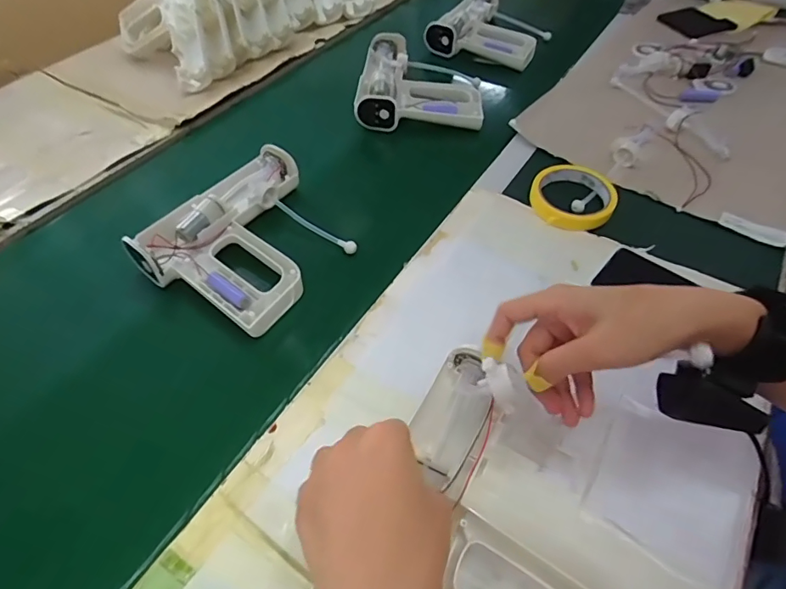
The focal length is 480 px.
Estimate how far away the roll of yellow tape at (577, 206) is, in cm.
55.3
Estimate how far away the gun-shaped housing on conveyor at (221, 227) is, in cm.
53.2
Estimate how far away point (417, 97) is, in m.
0.717
